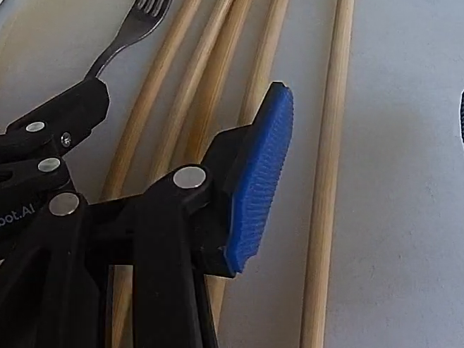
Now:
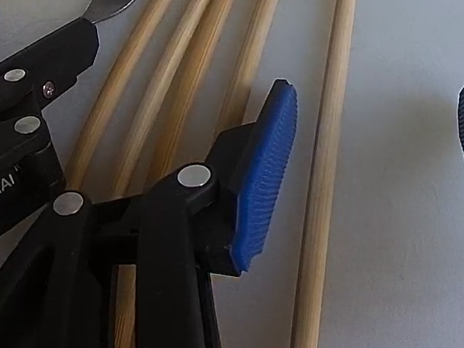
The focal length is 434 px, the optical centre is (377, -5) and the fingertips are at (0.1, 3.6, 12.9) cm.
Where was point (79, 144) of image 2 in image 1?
[115, 159]
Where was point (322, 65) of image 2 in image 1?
[324, 73]
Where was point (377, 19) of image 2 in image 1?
[374, 27]
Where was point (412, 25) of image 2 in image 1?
[407, 29]
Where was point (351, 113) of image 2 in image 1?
[352, 115]
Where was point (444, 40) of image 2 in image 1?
[443, 46]
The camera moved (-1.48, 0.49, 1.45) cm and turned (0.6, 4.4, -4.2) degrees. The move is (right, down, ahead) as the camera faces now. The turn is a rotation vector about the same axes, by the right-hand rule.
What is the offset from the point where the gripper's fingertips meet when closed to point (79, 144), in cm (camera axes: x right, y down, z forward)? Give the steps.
Same point in image 1: (115, 159)
Lens distortion: too large to triangulate
Depth ≈ 11.4 cm
Right of the camera ≈ -10.0 cm
Down from the camera ≈ 5.0 cm
Offset = (right, down, depth) − fingertips = (-10.0, 5.0, 11.4) − (0.1, 3.6, 12.9) = (-10.1, 1.4, -1.5) cm
If I closed now, would that point be between the fingertips? no
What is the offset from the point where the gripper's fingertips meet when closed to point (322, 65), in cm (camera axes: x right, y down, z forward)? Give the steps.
Same point in image 1: (324, 73)
Lens distortion: small
With the camera's turn undone = (324, 73) rotated by (-0.6, -4.4, 4.2) degrees = (284, 73)
Shift in x = 284 − 322 = -38 px
Pixels from centre = 284 − 377 = -93 px
Depth = (focal length × move right − pixels from centre × move ahead) / shift = (434 × (-1.48) − (-93) × 1.45) / (-38) = (-642.32 − (-134.85)) / (-38) = -507.47 / (-38) = 13.4 cm
Right of the camera = (x − centre x) × depth / focal length = (322 − 377) × 13.4 / 434 = -1.7 cm
Down from the camera = (y − centre y) × depth / focal length = (65 − (-5)) × 13.4 / 434 = 2.2 cm
Offset = (right, down, depth) − fingertips = (-1.7, 2.2, 13.4) − (0.1, 3.6, 12.9) = (-1.8, -1.4, 0.5) cm
If I closed now, would that point be between the fingertips? maybe
